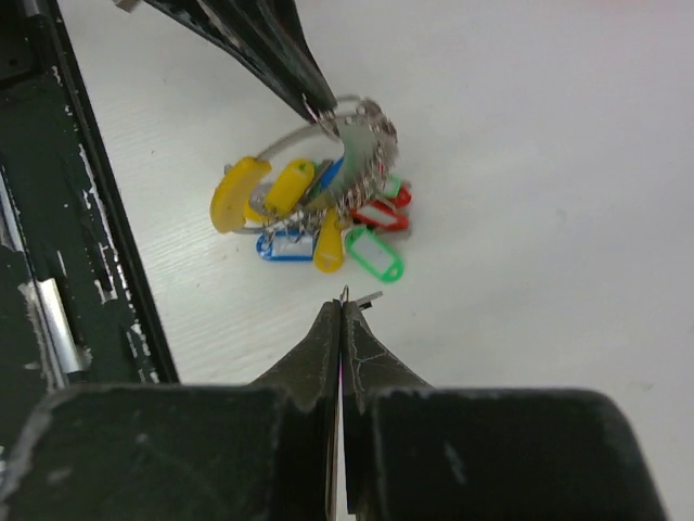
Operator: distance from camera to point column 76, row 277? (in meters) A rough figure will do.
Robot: Around 0.30 meters.
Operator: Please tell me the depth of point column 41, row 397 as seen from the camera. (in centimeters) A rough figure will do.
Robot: 29 centimeters.
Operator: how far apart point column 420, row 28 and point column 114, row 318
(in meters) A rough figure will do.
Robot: They're about 0.32 meters apart.
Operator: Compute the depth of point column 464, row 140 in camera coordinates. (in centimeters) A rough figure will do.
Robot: Somewhere near 32 centimeters.
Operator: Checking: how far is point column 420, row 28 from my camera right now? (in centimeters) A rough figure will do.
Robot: Approximately 34 centimeters.
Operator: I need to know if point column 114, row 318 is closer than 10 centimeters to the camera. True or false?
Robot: False
